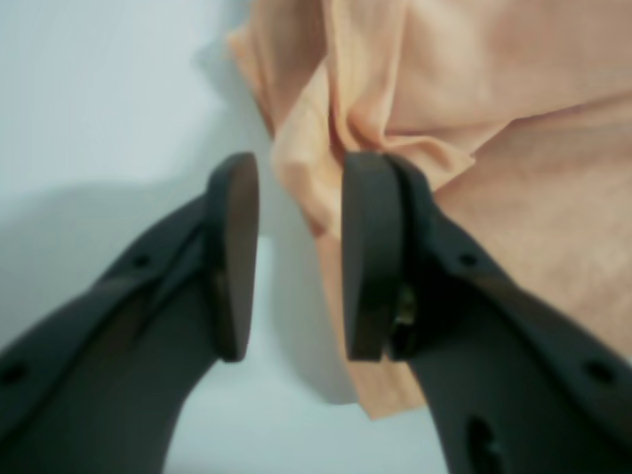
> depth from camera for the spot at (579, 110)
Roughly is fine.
144 millimeters
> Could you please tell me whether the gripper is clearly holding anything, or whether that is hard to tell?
It's hard to tell, as the gripper's fingers are apart and right over the peach cloth, but they don't clearly grip it.
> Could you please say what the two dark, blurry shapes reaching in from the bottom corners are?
They are the two fingers of the robot's gripper.
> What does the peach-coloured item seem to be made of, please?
It seems to be made of soft, thin fabric.
